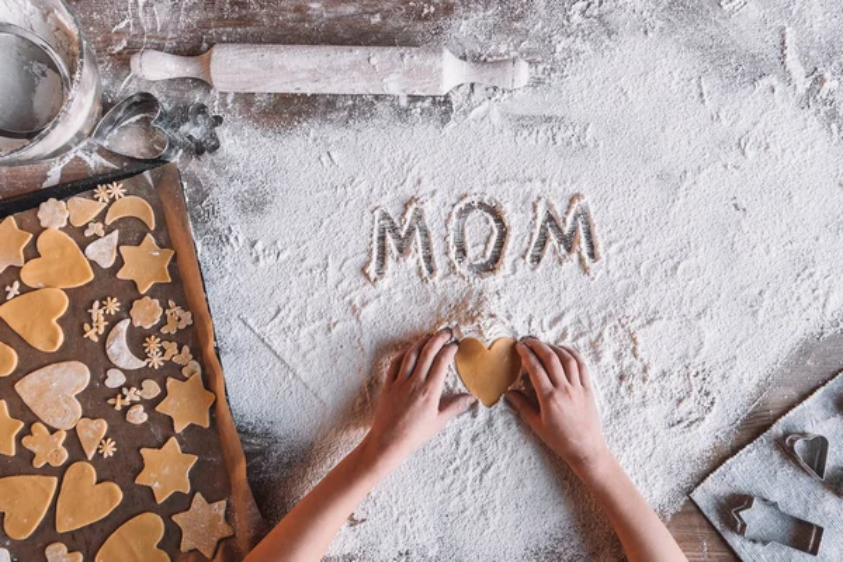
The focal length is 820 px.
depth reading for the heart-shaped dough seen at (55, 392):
88 cm.
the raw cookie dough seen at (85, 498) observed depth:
87 cm.
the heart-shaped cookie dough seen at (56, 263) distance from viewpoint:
88 cm.
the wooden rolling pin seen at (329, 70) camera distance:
87 cm.
